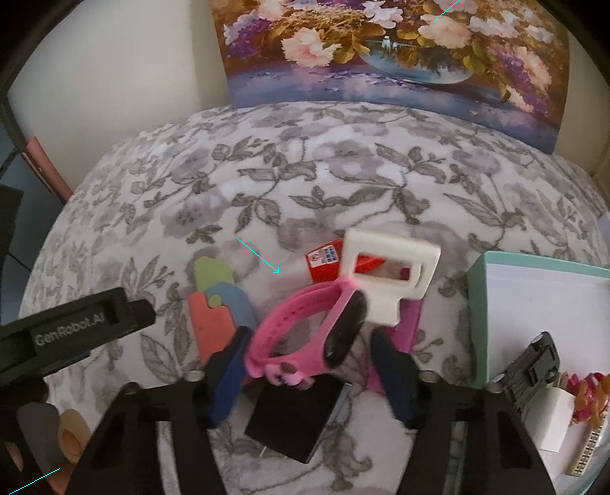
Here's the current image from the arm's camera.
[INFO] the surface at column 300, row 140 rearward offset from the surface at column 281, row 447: 152 mm
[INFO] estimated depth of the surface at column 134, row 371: 141 mm
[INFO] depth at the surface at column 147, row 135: 388 mm
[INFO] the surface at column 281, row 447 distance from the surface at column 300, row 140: 282 mm
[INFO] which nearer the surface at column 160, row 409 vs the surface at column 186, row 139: the surface at column 160, row 409
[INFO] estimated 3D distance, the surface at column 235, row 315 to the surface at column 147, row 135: 542 mm
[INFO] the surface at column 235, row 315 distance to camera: 137 mm
